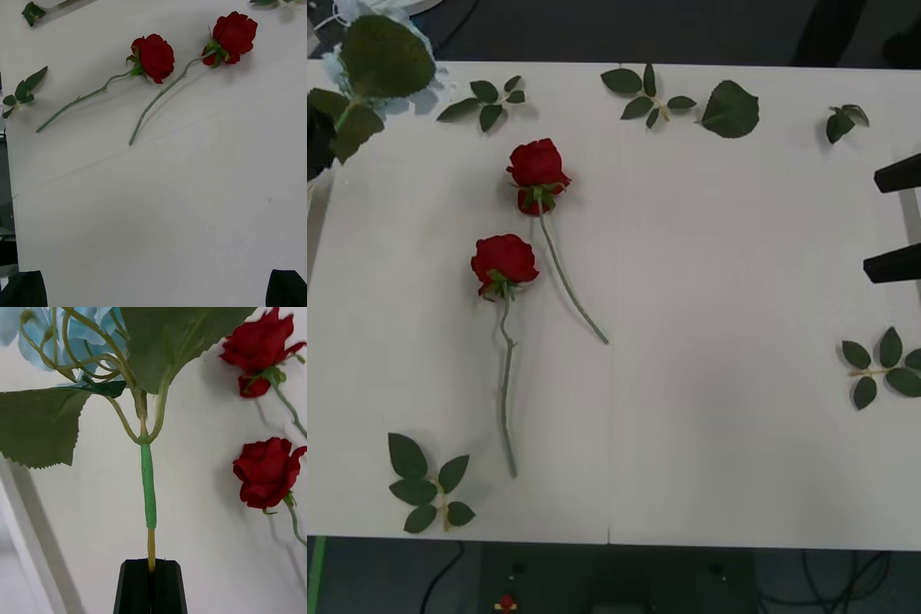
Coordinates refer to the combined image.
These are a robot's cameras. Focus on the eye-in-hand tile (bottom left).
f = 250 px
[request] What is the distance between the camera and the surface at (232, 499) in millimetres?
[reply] 336
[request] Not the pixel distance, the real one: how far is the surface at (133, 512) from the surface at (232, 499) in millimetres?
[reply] 130
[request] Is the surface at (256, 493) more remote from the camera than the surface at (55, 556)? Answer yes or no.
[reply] No.
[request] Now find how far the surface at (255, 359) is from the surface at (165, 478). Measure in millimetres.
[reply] 175
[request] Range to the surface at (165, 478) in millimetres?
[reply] 328
